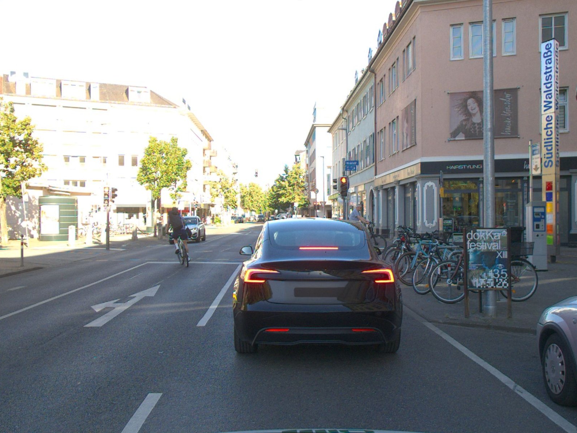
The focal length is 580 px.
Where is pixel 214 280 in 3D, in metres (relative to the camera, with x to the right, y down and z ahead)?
(-1.73, 1.42, 13.59)

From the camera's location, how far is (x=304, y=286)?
575 centimetres

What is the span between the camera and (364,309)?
5.53m

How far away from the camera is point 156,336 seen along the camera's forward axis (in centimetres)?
741

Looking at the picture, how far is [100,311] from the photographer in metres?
9.33

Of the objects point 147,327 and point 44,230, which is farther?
point 44,230

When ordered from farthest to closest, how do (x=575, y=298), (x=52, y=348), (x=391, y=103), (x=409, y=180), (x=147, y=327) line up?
(x=391, y=103), (x=409, y=180), (x=147, y=327), (x=52, y=348), (x=575, y=298)

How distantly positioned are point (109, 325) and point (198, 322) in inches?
47.9

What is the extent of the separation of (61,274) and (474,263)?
12.3m

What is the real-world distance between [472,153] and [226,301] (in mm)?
19374

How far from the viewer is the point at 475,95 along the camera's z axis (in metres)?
26.5

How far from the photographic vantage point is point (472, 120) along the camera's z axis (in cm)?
2658

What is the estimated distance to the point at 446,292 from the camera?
36.7 ft

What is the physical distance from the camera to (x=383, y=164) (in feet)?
122

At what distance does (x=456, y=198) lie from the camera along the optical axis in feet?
102

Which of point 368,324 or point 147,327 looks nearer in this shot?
point 368,324

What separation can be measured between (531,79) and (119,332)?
23.4m

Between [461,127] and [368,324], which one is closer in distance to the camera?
[368,324]

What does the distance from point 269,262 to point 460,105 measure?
23075 millimetres

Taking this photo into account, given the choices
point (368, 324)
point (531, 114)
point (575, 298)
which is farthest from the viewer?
point (531, 114)

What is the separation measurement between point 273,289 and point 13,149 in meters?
31.1

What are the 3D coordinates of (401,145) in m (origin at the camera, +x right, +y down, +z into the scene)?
(6.18, -3.70, 31.79)

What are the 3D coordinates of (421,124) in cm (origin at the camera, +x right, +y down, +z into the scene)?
(628, -413, 2742)
